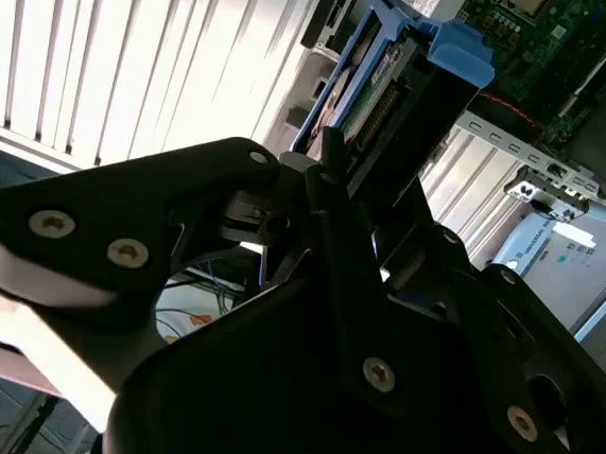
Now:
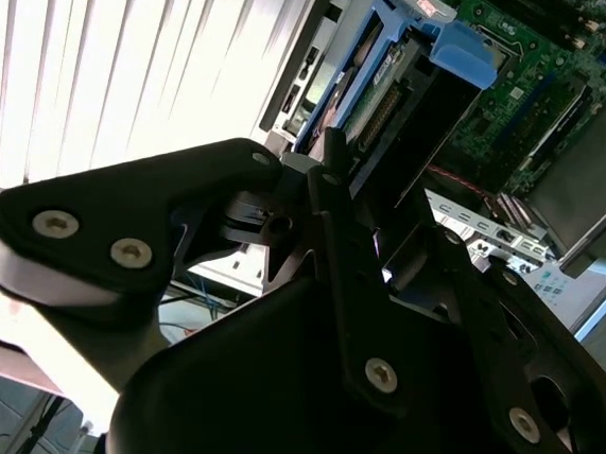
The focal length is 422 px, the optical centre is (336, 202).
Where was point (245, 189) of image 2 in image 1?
on the gripper
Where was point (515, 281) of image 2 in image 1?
on the gripper
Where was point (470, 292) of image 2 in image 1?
on the gripper
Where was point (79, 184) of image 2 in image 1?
on the gripper
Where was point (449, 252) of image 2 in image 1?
on the gripper
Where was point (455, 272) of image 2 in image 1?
on the gripper
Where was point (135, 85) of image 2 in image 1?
out of view
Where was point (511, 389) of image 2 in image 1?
on the gripper
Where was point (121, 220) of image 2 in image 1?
on the gripper
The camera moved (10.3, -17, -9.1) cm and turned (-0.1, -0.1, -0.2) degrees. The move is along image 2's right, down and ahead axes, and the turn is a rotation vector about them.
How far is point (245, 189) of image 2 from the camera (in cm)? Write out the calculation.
In image 1: it moves with the camera, so can't triangulate
Depth by eye ≈ 10.7 cm
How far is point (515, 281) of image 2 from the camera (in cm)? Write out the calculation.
In image 1: it moves with the camera, so can't triangulate
Depth by eye ≈ 11.8 cm
